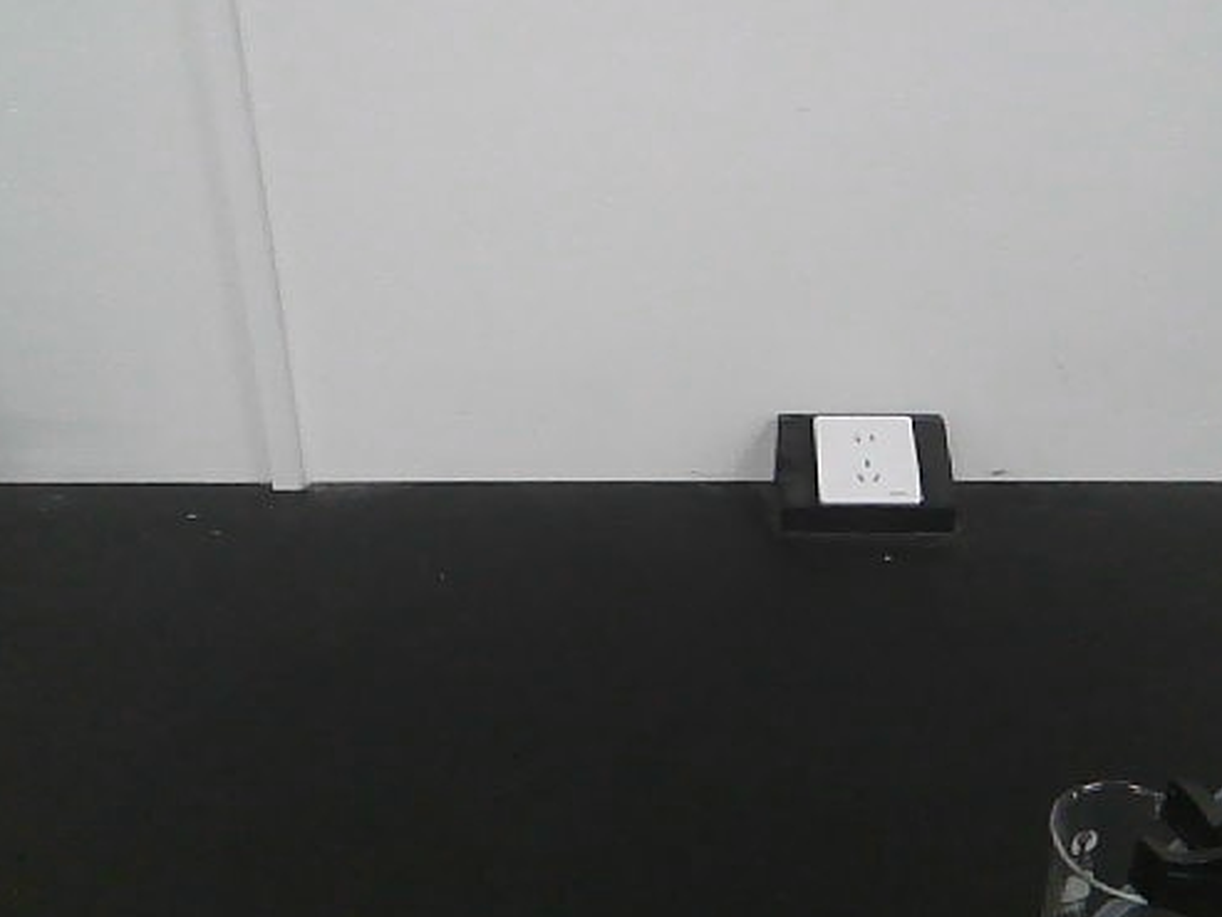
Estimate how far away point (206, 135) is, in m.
0.981
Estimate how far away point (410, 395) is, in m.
1.065
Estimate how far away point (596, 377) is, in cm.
106.4
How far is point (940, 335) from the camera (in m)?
1.045
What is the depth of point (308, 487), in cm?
109.1
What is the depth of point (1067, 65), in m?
0.963
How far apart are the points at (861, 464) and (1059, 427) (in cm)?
19.6
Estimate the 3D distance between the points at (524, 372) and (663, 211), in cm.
18.7
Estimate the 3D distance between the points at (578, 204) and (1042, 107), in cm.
38.0
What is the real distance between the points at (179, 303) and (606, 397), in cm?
37.2
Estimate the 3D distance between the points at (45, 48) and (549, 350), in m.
0.452
